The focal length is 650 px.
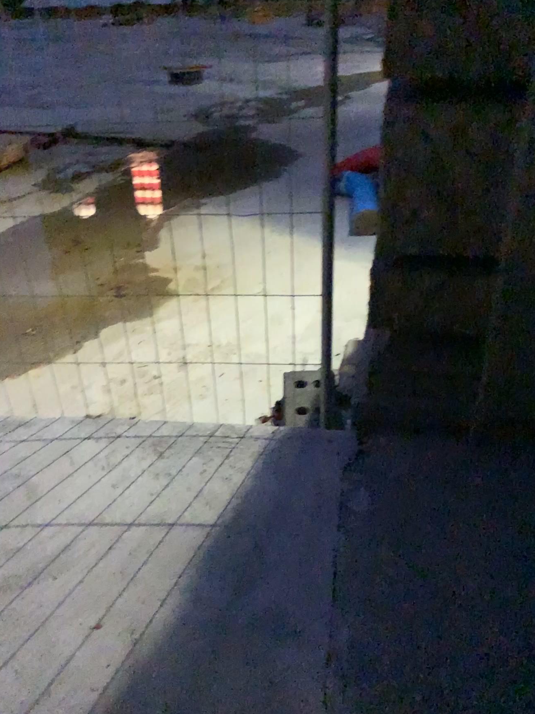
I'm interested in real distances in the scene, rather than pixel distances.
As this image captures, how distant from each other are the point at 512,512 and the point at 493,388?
0.42m

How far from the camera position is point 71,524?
2.02 m

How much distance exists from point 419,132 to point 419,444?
1026 mm

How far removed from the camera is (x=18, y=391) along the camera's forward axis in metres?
2.96

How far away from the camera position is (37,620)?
1720 millimetres

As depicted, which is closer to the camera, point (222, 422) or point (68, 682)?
point (68, 682)

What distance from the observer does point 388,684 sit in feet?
4.90

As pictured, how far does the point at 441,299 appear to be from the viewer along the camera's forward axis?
2126 millimetres

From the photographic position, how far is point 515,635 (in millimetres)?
1591

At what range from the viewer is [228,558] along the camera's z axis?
6.09ft

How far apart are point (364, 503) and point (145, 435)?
0.84 m

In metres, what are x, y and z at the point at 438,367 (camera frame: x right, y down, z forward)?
(0.59, 0.04, 2.26)

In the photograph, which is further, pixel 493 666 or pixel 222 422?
pixel 222 422

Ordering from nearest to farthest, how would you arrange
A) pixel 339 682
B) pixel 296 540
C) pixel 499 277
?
1. pixel 339 682
2. pixel 296 540
3. pixel 499 277

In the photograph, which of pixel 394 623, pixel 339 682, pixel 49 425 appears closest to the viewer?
pixel 339 682

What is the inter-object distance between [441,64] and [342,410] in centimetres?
133

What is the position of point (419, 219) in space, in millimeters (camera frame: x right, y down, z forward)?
(463, -420, 1997)

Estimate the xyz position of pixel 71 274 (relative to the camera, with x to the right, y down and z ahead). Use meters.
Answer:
(-1.33, -0.56, 4.44)

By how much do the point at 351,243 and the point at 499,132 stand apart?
2620 millimetres

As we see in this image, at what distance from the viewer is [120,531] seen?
1976mm

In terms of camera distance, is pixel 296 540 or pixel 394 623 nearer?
pixel 394 623

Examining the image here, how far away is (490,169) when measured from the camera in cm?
188

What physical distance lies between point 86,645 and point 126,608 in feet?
0.44
